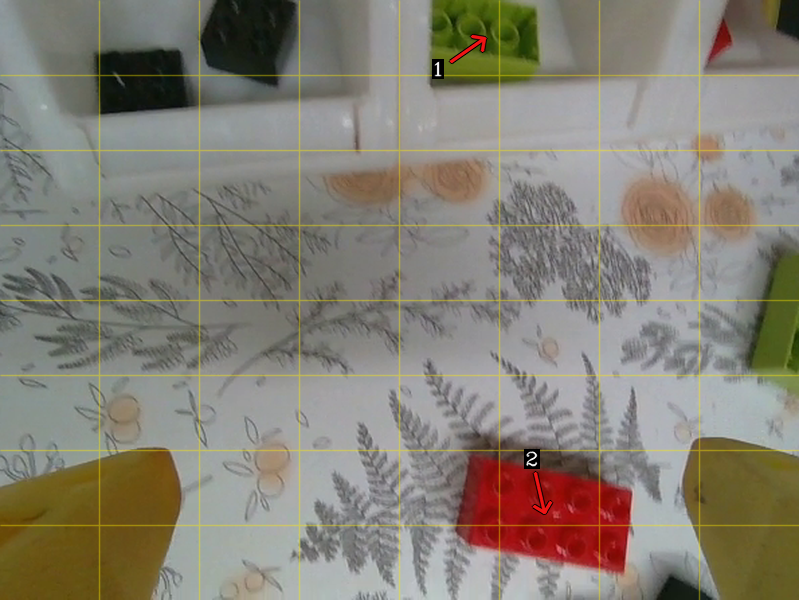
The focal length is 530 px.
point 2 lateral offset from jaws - 0.045 meters to the right
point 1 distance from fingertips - 0.204 meters
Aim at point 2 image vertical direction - Down
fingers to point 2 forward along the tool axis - 0.070 meters
